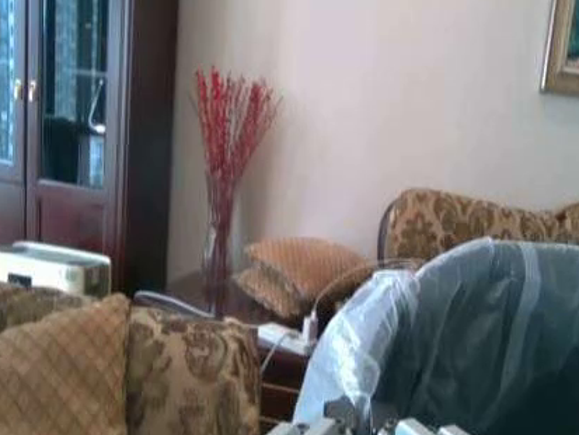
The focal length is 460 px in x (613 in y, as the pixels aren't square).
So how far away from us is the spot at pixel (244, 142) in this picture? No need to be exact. about 2.21 meters
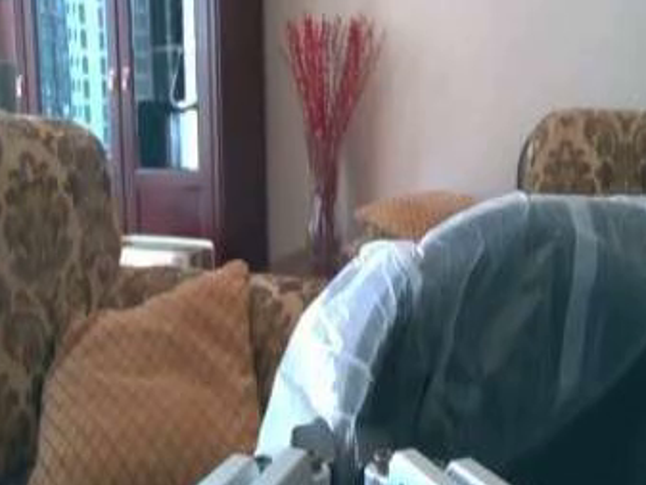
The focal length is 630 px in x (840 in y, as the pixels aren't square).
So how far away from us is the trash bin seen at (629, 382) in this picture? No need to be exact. about 0.26 meters
